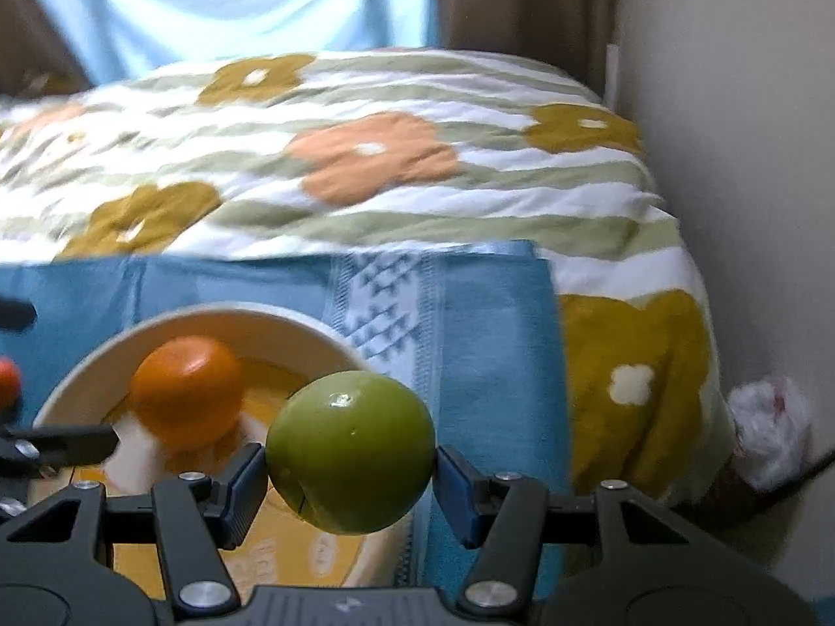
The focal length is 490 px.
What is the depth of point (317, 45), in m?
1.325
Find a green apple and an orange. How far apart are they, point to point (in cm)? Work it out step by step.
Green apple: at (350, 452), depth ≈ 12.2 cm
Orange: at (186, 390), depth ≈ 21.4 cm
Difference across the image ≈ 7.5 cm
Depth difference = 21.4 - 12.2 = 9.2 cm
Total distance = sqrt(difference across the image^2 + depth difference^2) = sqrt(7.5^2 + 9.2^2) = 11.9 cm
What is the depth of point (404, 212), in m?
0.666
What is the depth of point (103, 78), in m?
1.422
